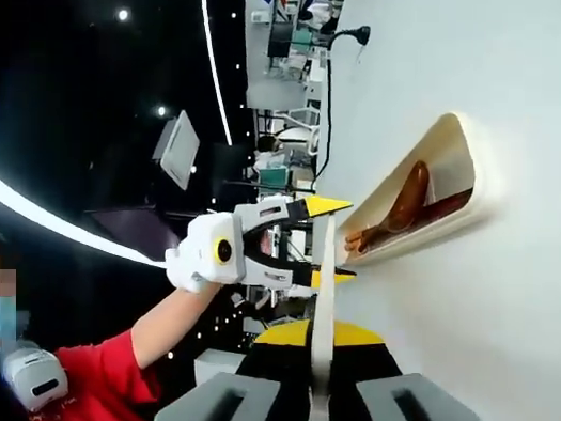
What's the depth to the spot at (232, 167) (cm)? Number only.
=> 232.6
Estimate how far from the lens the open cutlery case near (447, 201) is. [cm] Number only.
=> 9.6
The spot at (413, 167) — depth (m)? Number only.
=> 0.121
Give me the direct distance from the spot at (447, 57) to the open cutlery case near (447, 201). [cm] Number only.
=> 11.7
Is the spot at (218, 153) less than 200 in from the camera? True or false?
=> true
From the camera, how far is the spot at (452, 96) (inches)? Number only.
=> 4.2
